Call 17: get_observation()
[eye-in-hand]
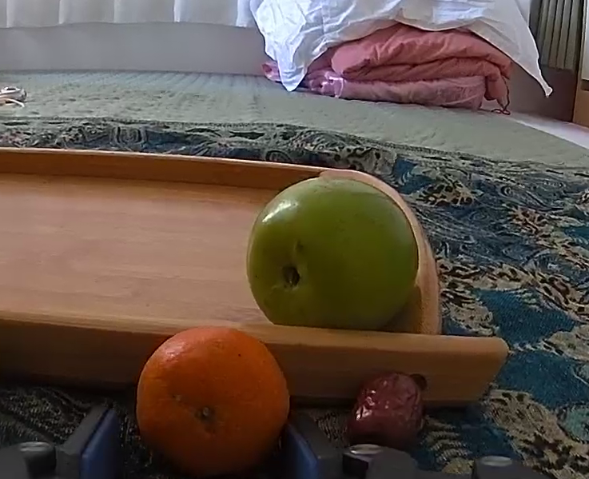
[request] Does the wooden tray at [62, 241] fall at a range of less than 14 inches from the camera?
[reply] Yes.
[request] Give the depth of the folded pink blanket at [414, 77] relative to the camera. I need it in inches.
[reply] About 54.4 inches.
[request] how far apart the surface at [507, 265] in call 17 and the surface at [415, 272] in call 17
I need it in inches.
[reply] About 6.0 inches.
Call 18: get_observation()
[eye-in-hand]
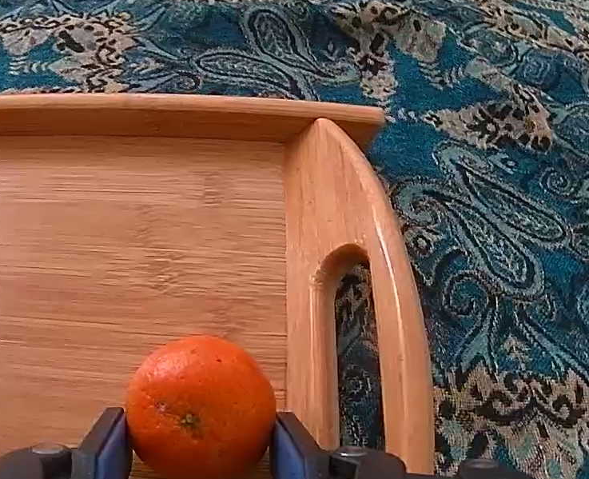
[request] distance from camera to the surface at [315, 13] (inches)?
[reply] About 13.2 inches.
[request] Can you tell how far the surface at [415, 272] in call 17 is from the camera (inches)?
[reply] About 7.8 inches.
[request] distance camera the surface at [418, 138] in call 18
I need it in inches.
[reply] About 11.1 inches.
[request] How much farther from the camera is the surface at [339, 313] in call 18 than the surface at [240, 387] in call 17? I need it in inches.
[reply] 3.4 inches.
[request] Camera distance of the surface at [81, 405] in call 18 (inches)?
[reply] About 6.8 inches.
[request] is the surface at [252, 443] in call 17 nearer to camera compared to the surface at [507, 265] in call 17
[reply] Yes.
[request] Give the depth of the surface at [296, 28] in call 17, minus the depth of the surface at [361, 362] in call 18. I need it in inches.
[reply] 47.7 inches.
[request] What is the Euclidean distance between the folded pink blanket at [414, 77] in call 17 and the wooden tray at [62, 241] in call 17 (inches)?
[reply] About 48.9 inches.
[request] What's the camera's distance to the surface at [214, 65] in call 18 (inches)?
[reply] About 12.4 inches.
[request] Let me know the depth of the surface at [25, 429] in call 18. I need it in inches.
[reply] About 6.5 inches.
